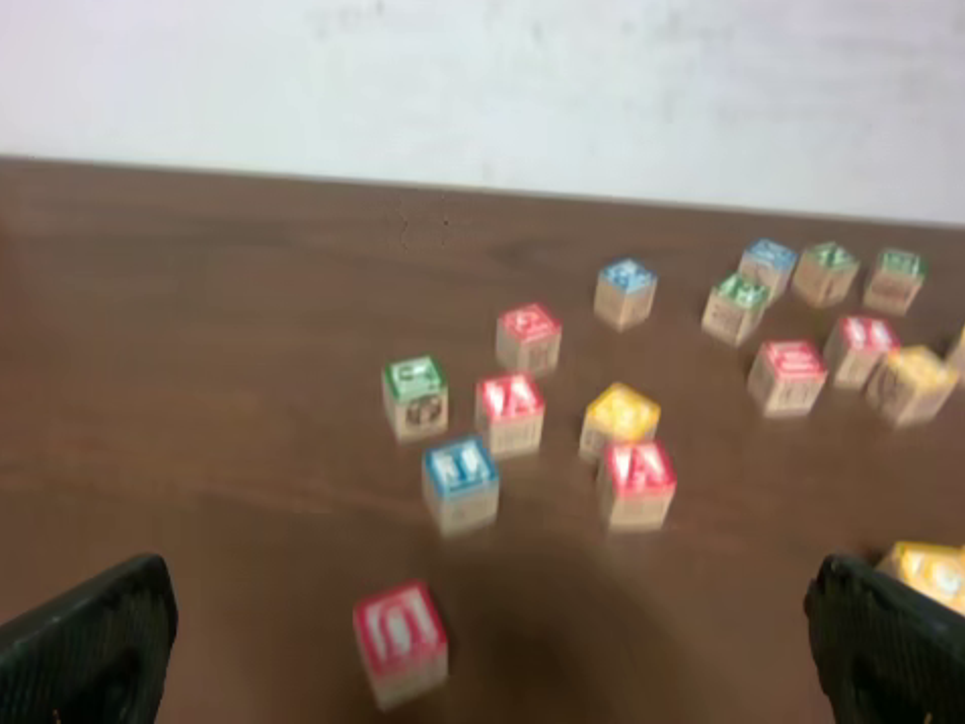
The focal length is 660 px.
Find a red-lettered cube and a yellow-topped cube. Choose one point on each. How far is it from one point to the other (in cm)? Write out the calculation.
Red-lettered cube: at (394, 619), depth ~ 26.1 cm
Yellow-topped cube: at (625, 412), depth ~ 35.0 cm
Gap in the image plane ~ 13.3 cm
Depth gap = 35.0 - 26.1 = 8.9 cm
Straight-line distance = sqrt(gap in the image plane**2 + depth gap**2) = sqrt(13.3**2 + 8.9**2) = 16.0 cm
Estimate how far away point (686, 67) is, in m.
0.511
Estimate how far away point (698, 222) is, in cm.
56.4
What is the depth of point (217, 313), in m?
0.447
